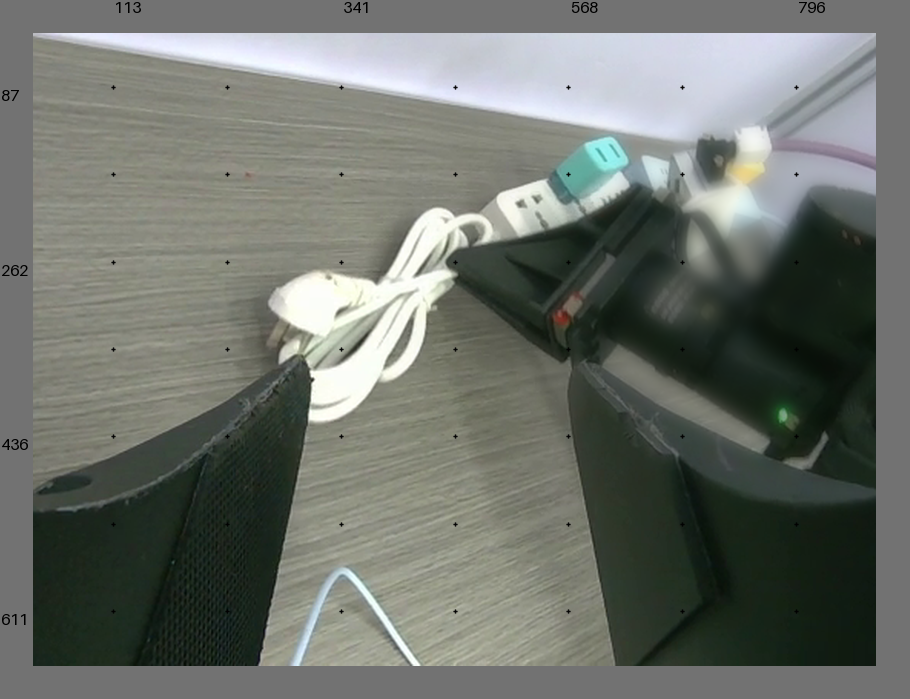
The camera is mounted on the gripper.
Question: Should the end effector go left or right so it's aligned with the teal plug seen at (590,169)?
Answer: Right

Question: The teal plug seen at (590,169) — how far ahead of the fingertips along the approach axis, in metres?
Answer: 0.287 m

